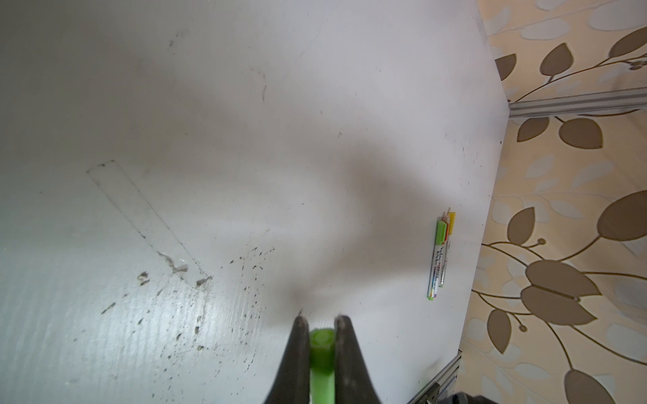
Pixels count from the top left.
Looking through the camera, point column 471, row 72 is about 41.4 cm away.
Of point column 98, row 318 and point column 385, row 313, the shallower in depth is point column 98, row 318.
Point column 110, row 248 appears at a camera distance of 11.5 cm.
